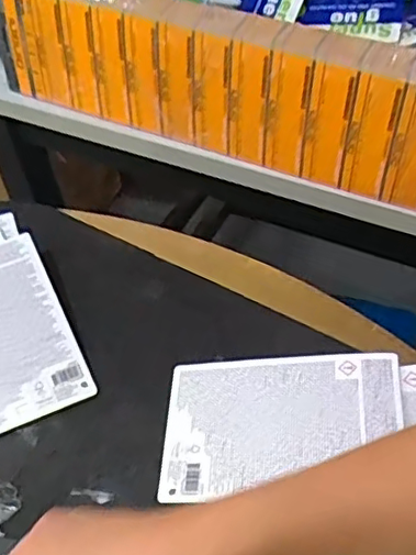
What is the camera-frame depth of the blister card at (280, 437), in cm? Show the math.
Opposite edges: (163, 440), (404, 423)
True size parallel to the image plane ~ 17.4 cm
Apparent size = sqrt((404 - 163)**2 + (440 - 423)**2) = 242 px
Focal length ~ 640 px
Depth = focal length * true size / apparent size = 640 * 17.4 / 242 = 46.0 cm
